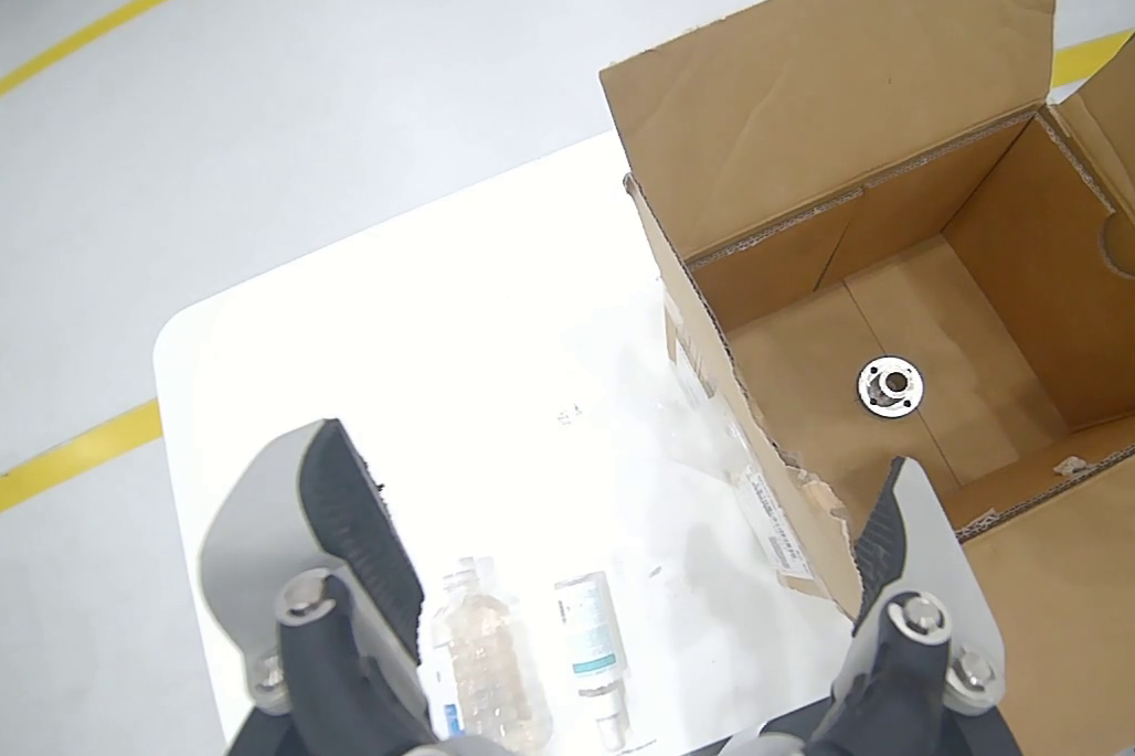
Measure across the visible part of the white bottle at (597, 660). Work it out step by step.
Actual size ≈ 14.4 cm
Edges: (578, 577), (618, 751)
Size in pixels = √((618 - 578)² + (751 - 577)²) = 179 px
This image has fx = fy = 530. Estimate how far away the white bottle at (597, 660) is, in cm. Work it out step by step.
Distance from the camera = focal length × actual size / size in pixels = 530 × 14.4 / 179 = 42.6 cm
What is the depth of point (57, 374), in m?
1.150
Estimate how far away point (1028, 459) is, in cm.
42.4
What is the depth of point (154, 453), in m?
1.207
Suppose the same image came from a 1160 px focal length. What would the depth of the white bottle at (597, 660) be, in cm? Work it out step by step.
Distance from the camera = focal length × actual size / size in pixels = 1160 × 14.4 / 179 = 93.3 cm
